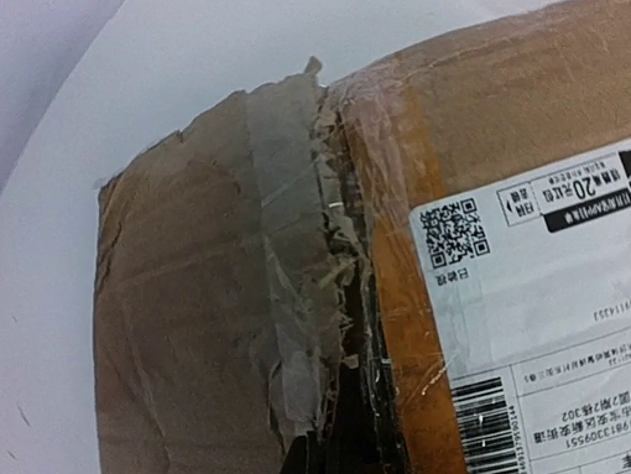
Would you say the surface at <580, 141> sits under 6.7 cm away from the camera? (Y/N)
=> N
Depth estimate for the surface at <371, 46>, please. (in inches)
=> 8.6 in
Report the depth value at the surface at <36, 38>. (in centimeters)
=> 29.5 cm
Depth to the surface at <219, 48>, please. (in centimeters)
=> 26.0 cm
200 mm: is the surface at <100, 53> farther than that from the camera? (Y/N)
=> Y
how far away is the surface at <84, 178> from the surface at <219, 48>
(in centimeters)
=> 14.5 cm
